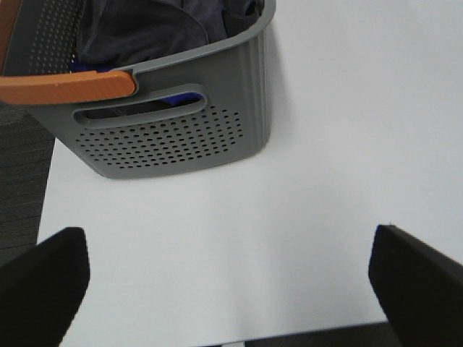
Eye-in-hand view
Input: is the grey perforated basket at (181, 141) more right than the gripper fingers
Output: no
